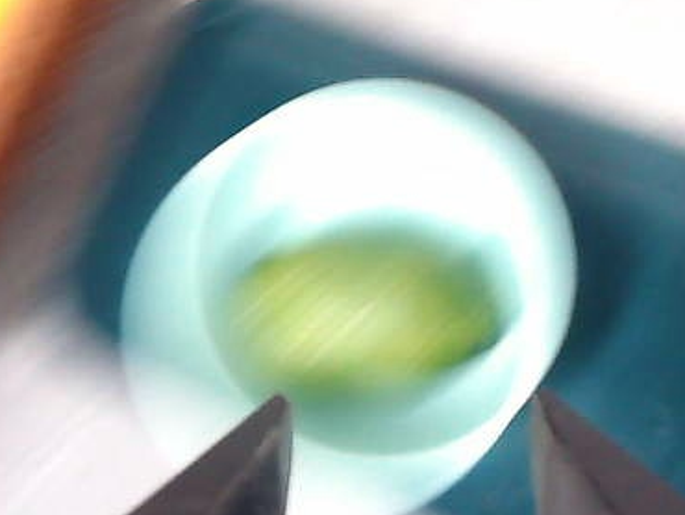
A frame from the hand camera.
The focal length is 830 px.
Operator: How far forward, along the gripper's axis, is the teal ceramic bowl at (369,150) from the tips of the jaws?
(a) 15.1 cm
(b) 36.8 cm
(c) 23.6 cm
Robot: a
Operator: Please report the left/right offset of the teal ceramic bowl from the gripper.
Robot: 1.3 cm to the left
